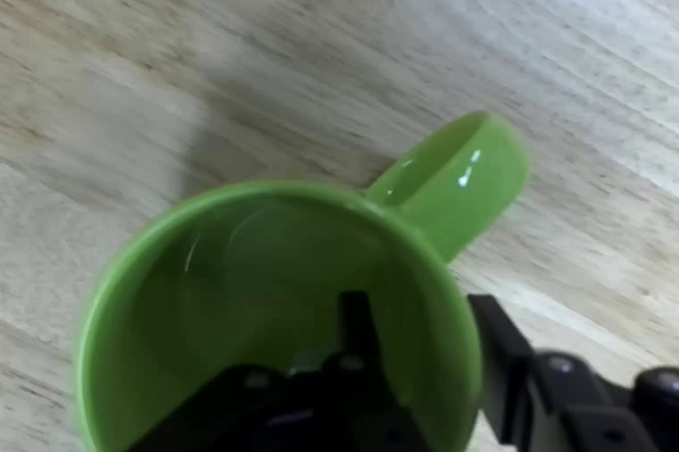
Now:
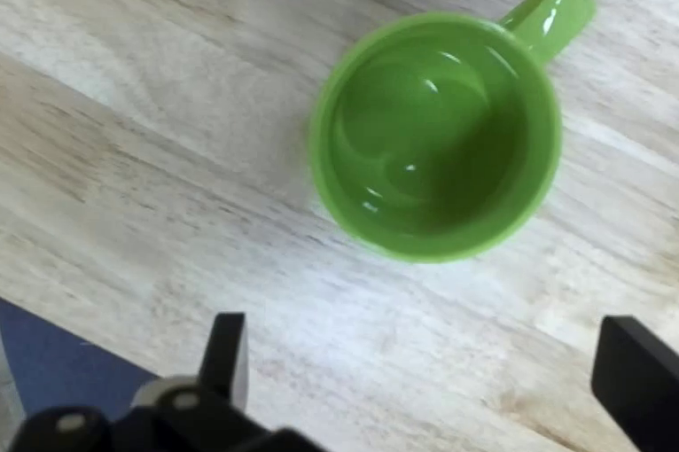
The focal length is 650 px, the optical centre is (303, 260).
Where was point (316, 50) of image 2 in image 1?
[154, 180]
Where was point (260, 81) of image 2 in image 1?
[77, 219]
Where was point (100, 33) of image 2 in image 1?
out of view
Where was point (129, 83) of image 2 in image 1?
out of view
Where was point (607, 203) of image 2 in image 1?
hidden
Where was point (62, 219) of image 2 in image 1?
out of view
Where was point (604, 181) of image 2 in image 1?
hidden
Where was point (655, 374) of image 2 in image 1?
on the gripper
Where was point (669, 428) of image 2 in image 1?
on the gripper
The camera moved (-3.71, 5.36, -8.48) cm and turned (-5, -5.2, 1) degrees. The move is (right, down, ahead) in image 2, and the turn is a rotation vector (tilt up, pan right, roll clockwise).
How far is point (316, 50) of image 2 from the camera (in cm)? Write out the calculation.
Match in image 1: (154, 180)
Lens distortion: small
Without the rotation = (154, 180) rotated by (5, 5.2, -1) degrees = (211, 126)
Disparity in x = 211 - 316 = -105 px
Pixels from centre = 211 - 303 = -92 px
Depth = (focal length · move right - pixels from centre · move ahead) / disparity = (650 · (-3.71) - (-92) · (-8.48)) / (-105) = (-2411.5 - 780.16) / (-105) = -3191.66 / (-105) = 30.4 cm
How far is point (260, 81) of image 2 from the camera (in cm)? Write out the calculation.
Match in image 1: (77, 219)
Lens distortion: small
Without the rotation = (77, 219) rotated by (5, 5.2, -1) degrees = (138, 167)
Disparity in x = 138 - 260 = -122 px
Pixels from centre = 138 - 303 = -165 px
Depth = (focal length · move right - pixels from centre · move ahead) / disparity = (650 · (-3.71) - (-165) · (-8.48)) / (-122) = (-2411.5 - 1399.2) / (-122) = -3810.7 / (-122) = 31.2 cm
